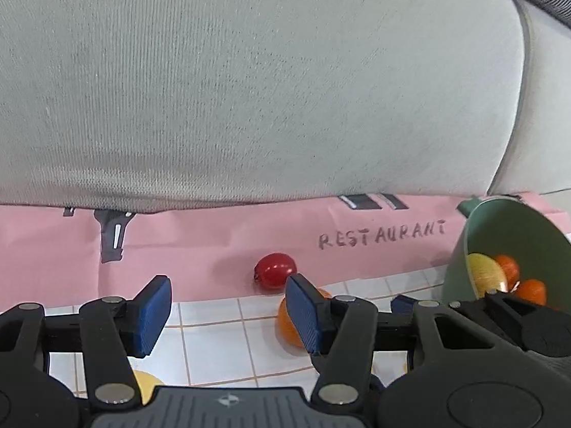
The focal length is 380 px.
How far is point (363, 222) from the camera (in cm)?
37.8
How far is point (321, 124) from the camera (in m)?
0.376
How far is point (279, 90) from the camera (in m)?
0.352
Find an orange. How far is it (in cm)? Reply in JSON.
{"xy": [510, 267], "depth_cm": 30.8}
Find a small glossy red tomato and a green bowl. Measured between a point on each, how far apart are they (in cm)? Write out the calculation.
Small glossy red tomato: at (275, 267), depth: about 30.5 cm
Green bowl: at (501, 225), depth: about 33.2 cm
Gap in the image plane: about 25.7 cm
Depth gap = 33.2 - 30.5 = 2.7 cm
Distance = sqrt(gap in the image plane^2 + depth gap^2) = sqrt(25.7^2 + 2.7^2) = 25.8 cm
